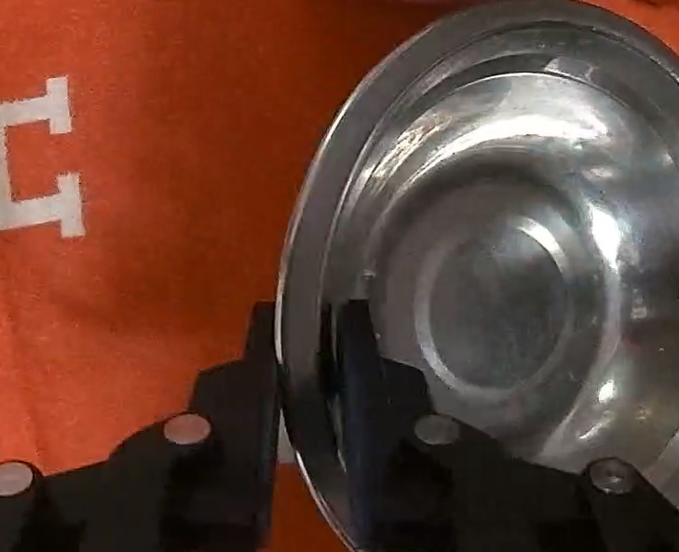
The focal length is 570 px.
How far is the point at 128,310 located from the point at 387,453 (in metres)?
0.09

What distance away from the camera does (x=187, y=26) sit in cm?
14.9

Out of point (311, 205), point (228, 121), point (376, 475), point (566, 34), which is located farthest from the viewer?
point (228, 121)

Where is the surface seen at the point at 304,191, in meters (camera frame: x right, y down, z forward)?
(-0.007, -0.016, 0.105)

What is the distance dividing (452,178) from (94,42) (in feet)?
0.36

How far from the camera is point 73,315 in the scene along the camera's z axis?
13.8 centimetres

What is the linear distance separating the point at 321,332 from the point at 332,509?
1.38 inches

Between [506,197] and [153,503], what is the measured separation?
13.3 centimetres

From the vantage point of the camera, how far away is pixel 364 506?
7.7 centimetres

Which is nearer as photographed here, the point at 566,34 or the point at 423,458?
the point at 423,458

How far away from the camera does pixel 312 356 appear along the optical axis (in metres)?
0.10

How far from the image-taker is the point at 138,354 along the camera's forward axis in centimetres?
14.3

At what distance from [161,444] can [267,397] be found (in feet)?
0.07

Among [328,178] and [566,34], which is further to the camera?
[566,34]

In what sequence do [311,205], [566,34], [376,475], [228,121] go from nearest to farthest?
1. [376,475]
2. [311,205]
3. [566,34]
4. [228,121]

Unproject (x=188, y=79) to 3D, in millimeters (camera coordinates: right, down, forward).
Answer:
(-42, -54, 149)

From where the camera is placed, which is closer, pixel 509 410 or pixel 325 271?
pixel 325 271

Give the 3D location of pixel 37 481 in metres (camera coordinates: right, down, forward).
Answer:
(-0.041, 0.031, 0.070)

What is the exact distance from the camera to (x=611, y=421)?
16.5cm

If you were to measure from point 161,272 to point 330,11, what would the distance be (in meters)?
0.09

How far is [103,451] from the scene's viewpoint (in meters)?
0.14

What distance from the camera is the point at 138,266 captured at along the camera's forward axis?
0.472 feet

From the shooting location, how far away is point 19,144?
0.442 ft
